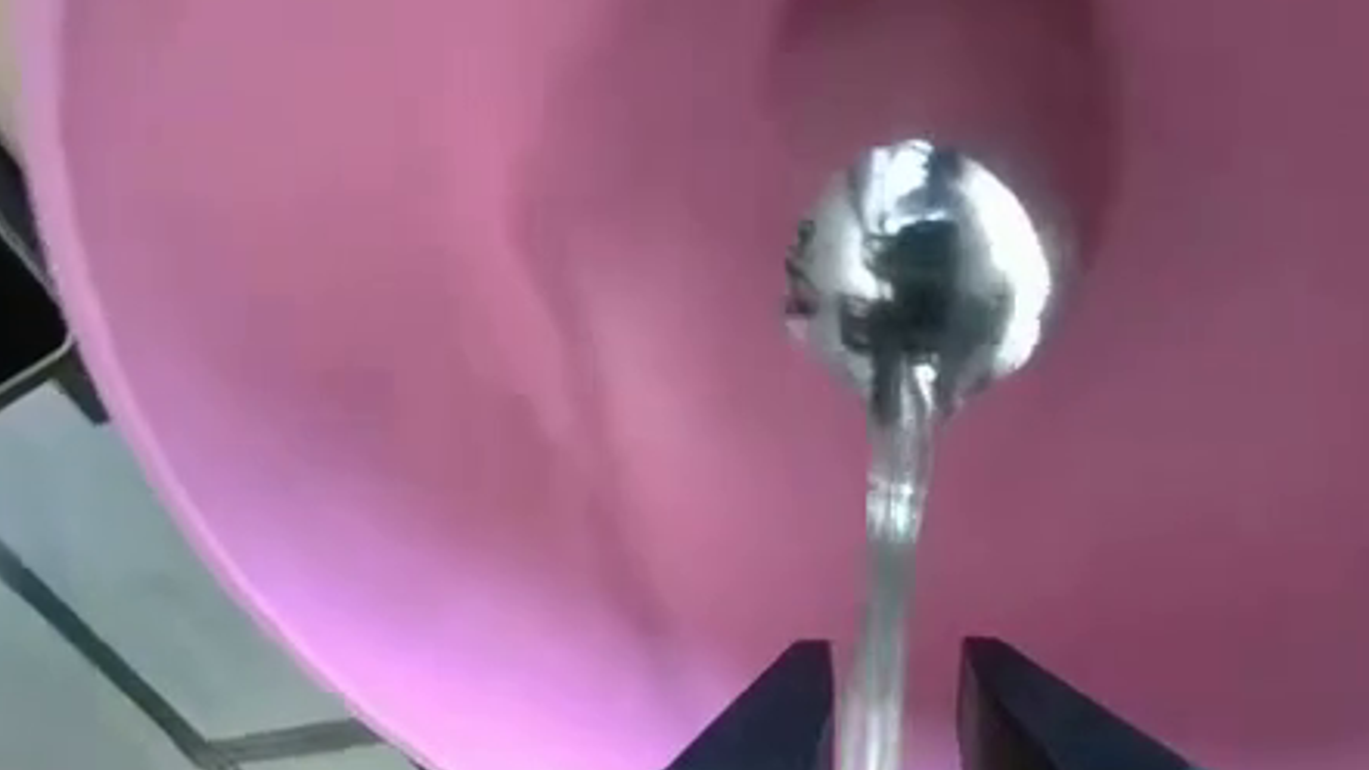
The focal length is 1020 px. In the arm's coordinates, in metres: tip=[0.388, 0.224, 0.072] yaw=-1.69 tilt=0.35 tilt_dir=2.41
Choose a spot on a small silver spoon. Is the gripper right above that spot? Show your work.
Small silver spoon: pixel (920, 259)
Spot straight below the gripper: (942, 479)
Error right in the picture ≈ -0.005 m
Error up in the picture ≈ 0.031 m
Picture right, in the arm's axes = (cos(yaw), sin(yaw)) = (cos(-1.69), sin(-1.69)) = (-0.119, -0.993)
Picture up, in the arm's axes = (-sin(yaw), cos(yaw)) = (0.993, -0.119)
Move = error right * picture right + error up * picture up = -0.005 * (-0.119, -0.993) + 0.031 * (0.993, -0.119) = (0.031, 0.001) m
Goal = tip + move = (0.388, 0.224) + (0.031, 0.001) = (0.419, 0.225) m
Distance to move = sqrt(0.031^2 + 0.001^2) = 0.031 m
Lined up (within 0.02 m)? 0.031 >= 0.02, so no
